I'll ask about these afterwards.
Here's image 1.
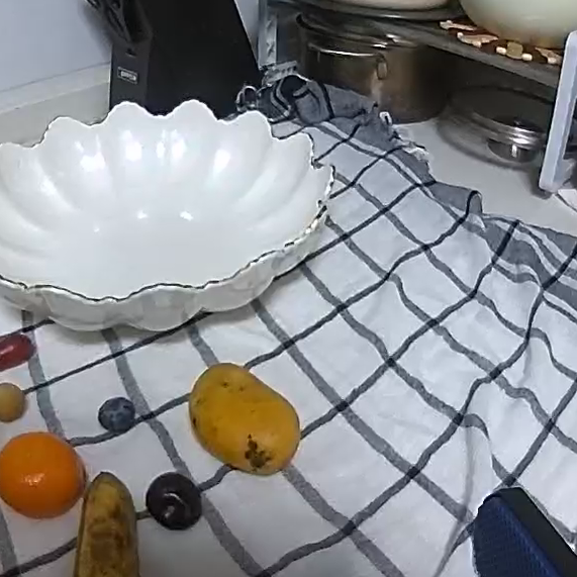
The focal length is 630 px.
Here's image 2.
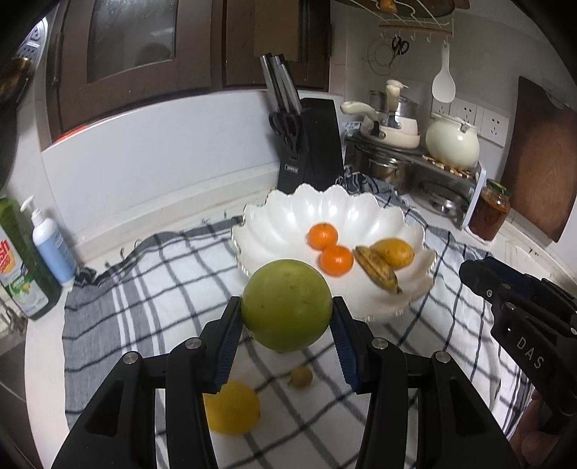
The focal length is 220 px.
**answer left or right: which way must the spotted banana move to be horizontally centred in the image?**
left

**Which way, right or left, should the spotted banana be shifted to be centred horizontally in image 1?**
right

